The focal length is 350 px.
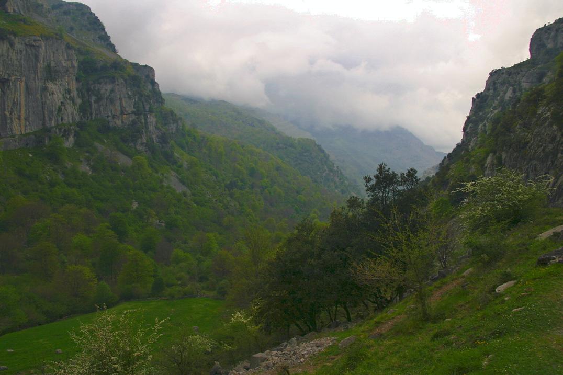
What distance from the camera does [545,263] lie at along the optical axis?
17047mm

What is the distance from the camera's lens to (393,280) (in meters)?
21.3

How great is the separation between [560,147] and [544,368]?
33275mm

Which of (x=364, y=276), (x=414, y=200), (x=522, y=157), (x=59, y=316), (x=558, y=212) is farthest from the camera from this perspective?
(x=59, y=316)

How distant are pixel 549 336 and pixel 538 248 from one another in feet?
30.3

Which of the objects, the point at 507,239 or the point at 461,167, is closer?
the point at 507,239

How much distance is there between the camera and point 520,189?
24656mm

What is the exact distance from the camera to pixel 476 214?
25312 mm

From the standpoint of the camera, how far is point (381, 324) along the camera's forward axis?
22.7 metres

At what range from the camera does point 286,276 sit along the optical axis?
3334cm

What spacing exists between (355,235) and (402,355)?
60.7 feet

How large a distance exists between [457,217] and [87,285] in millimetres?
65062

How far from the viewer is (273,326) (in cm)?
3253

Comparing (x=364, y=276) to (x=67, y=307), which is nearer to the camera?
(x=364, y=276)

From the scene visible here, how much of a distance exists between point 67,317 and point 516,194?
67.8 m

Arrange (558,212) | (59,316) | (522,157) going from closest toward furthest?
(558,212)
(522,157)
(59,316)

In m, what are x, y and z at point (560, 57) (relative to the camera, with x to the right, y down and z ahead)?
(38.27, -17.82, 48.59)

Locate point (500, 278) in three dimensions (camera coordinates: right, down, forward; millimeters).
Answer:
(11119, 4612, 17922)

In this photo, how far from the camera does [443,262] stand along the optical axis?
27625 mm

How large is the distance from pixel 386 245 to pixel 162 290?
62038 millimetres

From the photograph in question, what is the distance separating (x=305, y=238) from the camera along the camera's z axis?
127 ft

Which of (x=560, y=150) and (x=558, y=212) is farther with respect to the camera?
(x=560, y=150)

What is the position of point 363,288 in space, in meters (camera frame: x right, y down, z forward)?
(6.90, 8.56, 29.83)
